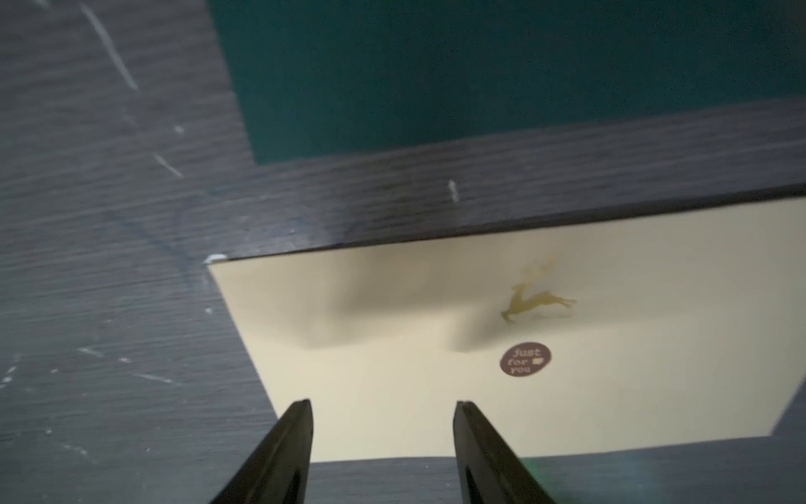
Question: alignment move for the dark green paper envelope at (354, 76)?
1: left 10 mm, up 93 mm
2: left 10 mm, down 93 mm
Answer: 1

Question: Estimate the sideways and vertical offset of the cream envelope at (661, 307) from the gripper's line of sight.
1: right 94 mm, down 28 mm
2: left 94 mm, down 28 mm
3: right 94 mm, up 28 mm
4: left 94 mm, up 28 mm
Answer: 3

Question: Approach-axis distance from fingertips to the dark green paper envelope at (354, 76), please. Report lengths in millimeters.
Answer: 18 mm

